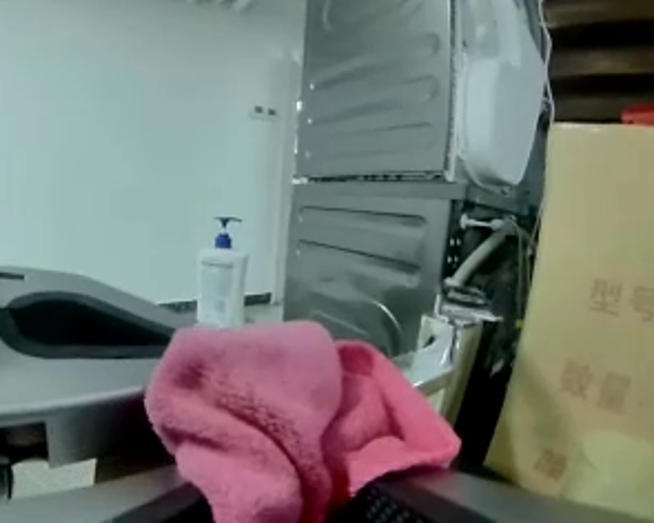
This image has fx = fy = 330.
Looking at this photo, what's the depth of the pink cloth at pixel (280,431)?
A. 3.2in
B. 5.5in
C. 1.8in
A
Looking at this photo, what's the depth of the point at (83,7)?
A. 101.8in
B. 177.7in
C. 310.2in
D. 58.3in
D
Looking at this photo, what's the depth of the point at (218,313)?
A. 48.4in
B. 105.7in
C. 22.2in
C
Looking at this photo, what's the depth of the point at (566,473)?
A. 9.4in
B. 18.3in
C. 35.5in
A
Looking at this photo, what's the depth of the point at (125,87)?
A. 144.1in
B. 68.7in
B
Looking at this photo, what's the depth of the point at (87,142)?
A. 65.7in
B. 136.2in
A
